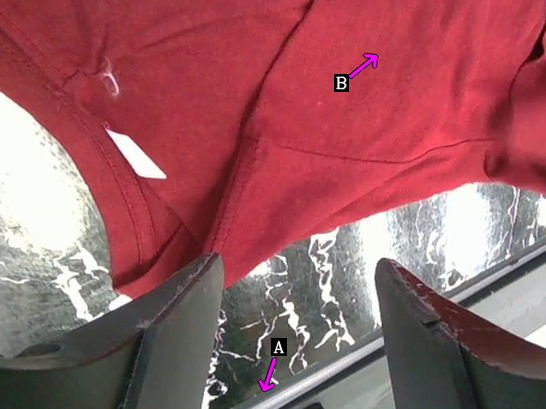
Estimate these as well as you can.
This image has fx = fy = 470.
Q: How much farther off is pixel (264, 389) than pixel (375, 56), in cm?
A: roughly 12 cm
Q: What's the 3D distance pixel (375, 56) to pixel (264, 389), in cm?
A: roughly 28 cm
